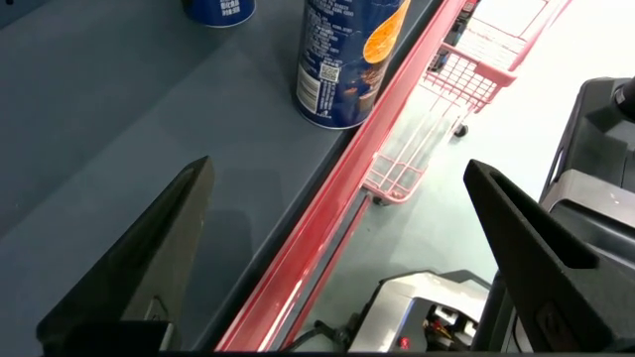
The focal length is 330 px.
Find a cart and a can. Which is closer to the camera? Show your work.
Cart: pixel (459, 87), depth ≈ 73.1 cm
Can: pixel (351, 29), depth ≈ 18.4 cm
Comparison: 18.4 < 73.1
Closer to the camera: can
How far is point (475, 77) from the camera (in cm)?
67.9
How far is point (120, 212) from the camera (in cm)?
20.9
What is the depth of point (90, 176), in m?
0.218
